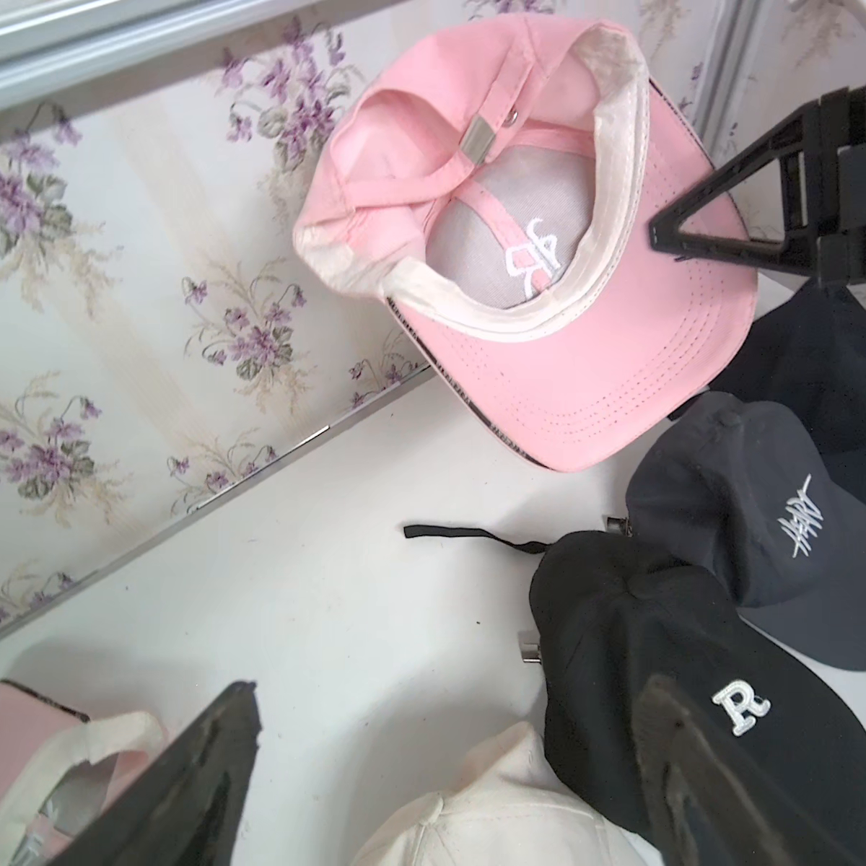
Q1. How far is the pink strap seen at x=419, y=185 displaced vertically from the end effector's aim, in the end effector frame (centimeters)?
A1. Up 7.8 centimetres

Q2. to point at the buckle seen at x=475, y=143 how must the gripper move in left right and up down
I need it in centimeters.
A2. Right 1.5 centimetres, then up 9.9 centimetres

Q3. How far forward, along the gripper's axis, is the buckle seen at x=475, y=143 from the tips of the jaws (centimeters)?
A3. About 28.0 centimetres

Q4. What's the along-axis gap between the gripper tips and the pink strap seen at x=419, y=185 (centimeters)?
A4. About 26.1 centimetres

